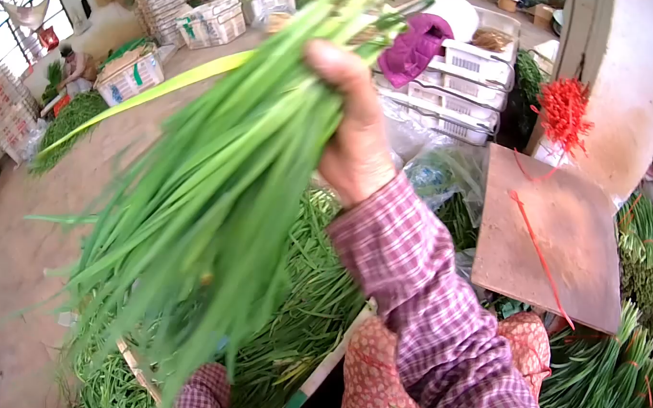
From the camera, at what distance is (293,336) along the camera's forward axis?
557 millimetres

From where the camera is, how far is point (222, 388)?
46.0cm

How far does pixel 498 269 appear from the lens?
58.5 cm

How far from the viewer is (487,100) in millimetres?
1028

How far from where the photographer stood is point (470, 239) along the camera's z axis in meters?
0.894

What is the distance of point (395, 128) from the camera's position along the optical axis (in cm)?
115.2

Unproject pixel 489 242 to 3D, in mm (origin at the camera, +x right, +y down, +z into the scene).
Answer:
(405, 87, 640)

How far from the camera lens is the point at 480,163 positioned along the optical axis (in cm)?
99.3

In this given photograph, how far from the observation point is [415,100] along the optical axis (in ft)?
3.813

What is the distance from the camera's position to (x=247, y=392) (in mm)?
466
